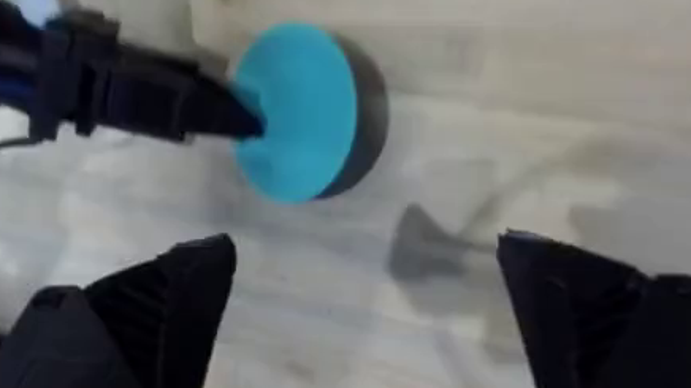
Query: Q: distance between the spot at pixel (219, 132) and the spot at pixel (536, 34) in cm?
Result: 19.9 centimetres
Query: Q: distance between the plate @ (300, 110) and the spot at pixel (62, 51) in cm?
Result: 13.5 centimetres
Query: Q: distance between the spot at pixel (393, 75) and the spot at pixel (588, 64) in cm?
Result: 11.6 centimetres
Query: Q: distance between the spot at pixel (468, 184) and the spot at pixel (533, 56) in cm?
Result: 8.5 centimetres
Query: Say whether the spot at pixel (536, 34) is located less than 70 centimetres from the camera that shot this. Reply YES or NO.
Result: YES
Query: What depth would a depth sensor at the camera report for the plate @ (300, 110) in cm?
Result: 36.9 centimetres
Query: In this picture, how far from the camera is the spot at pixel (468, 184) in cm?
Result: 35.8 centimetres
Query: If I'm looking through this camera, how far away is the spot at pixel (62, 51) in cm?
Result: 30.3 centimetres
